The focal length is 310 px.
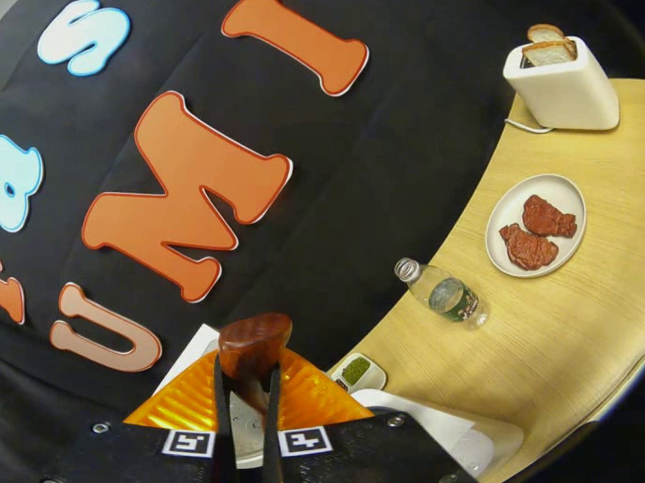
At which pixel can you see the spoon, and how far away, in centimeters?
(254, 339), 10.8 centimeters

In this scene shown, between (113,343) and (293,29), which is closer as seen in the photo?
(293,29)

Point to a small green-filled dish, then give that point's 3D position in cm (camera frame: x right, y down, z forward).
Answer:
(357, 369), at (9.9, 33.4, 63.9)

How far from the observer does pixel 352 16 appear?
0.46 m

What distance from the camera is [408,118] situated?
0.57 meters

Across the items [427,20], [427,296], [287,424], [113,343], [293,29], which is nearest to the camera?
[287,424]

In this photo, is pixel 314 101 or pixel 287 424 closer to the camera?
pixel 287 424

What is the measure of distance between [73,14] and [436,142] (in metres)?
0.89

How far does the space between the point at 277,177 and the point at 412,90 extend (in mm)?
372

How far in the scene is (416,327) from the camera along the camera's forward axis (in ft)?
1.97

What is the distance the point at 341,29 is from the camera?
469mm

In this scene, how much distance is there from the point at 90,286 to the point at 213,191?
1.228 ft

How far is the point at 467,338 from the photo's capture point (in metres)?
0.47

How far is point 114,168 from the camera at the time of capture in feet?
1.44

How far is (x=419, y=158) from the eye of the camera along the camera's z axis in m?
0.61

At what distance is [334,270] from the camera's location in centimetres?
63.7

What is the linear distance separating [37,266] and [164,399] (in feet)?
2.24

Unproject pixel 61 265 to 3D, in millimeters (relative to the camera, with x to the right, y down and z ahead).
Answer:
(-552, 78, 463)

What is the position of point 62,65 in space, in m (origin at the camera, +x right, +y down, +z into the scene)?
(-0.502, -0.411, 0.327)
